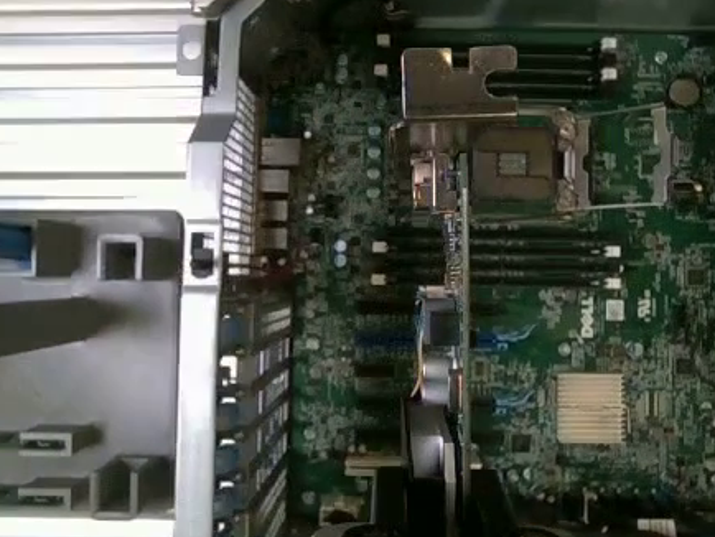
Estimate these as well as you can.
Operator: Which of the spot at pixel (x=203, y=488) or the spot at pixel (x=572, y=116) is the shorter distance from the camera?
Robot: The spot at pixel (x=203, y=488).
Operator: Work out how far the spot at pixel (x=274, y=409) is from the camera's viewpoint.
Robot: 384 millimetres.
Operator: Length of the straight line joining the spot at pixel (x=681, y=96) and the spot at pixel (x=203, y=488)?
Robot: 376 millimetres.
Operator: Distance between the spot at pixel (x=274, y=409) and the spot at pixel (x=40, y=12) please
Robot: 333 millimetres.
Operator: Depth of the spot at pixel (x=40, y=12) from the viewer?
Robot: 467 millimetres.
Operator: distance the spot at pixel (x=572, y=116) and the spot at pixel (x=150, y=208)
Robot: 295 millimetres.
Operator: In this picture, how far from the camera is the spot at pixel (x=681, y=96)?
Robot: 418 millimetres.
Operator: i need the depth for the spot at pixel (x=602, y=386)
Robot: 412 millimetres.
